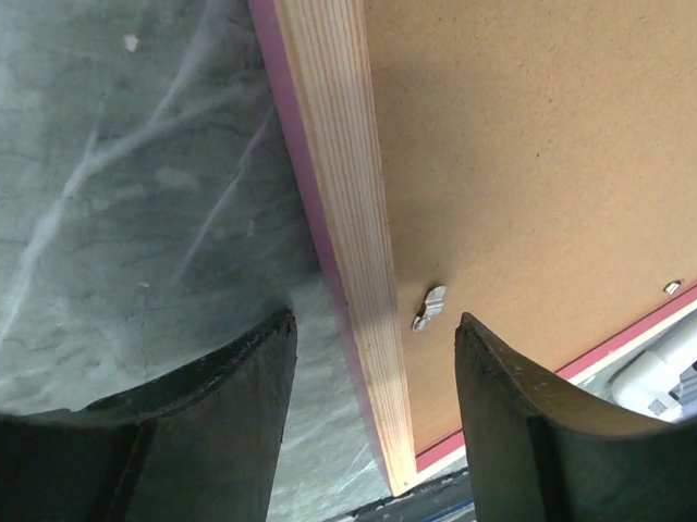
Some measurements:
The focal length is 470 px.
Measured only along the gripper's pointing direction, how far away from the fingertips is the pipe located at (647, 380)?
8.5 cm
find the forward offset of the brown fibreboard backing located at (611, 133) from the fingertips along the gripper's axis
5.2 cm
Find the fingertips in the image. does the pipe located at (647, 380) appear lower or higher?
Lower
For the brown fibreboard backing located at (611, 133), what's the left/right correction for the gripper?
7.8 cm right
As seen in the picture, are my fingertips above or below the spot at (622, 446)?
Above
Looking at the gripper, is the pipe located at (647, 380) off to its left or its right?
Right
